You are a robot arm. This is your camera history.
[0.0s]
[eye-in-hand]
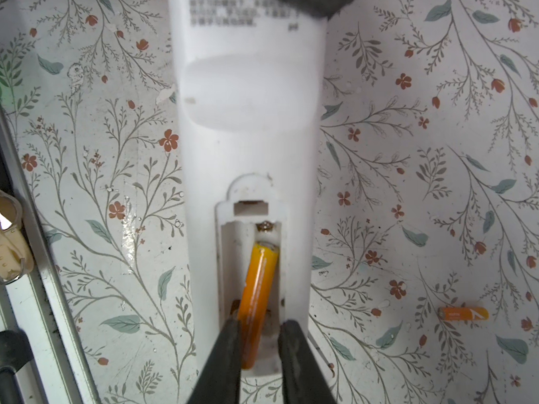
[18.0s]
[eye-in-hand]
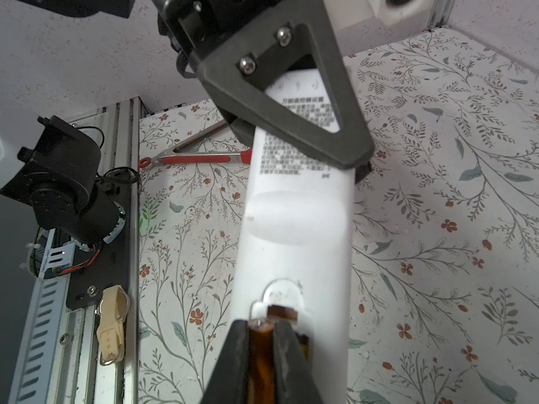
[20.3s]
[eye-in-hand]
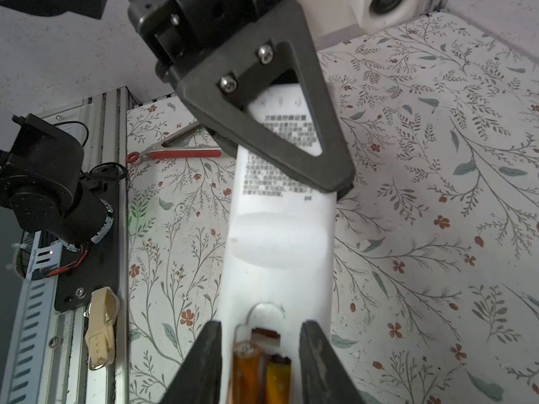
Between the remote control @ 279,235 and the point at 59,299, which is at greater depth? the point at 59,299
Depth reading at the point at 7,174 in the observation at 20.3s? 9.1 in
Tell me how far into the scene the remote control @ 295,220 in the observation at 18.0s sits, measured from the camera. 4.4 in
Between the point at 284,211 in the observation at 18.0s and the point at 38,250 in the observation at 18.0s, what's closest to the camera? the point at 284,211 in the observation at 18.0s
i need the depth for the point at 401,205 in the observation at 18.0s 13.9 in
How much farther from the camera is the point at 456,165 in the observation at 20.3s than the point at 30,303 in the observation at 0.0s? 5.3 in
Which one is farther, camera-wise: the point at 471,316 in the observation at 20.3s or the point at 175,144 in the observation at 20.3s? the point at 175,144 in the observation at 20.3s
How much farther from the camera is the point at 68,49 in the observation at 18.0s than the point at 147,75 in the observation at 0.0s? 8.3 in
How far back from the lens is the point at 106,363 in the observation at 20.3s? 10.5 in
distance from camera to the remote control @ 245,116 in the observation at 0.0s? 3.2 in
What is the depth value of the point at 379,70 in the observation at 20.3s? 19.1 in
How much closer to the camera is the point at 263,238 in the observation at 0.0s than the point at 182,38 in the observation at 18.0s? 0.9 in
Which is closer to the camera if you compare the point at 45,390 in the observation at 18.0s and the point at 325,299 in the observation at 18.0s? the point at 325,299 in the observation at 18.0s
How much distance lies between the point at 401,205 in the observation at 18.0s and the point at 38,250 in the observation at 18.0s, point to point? 19.8 in
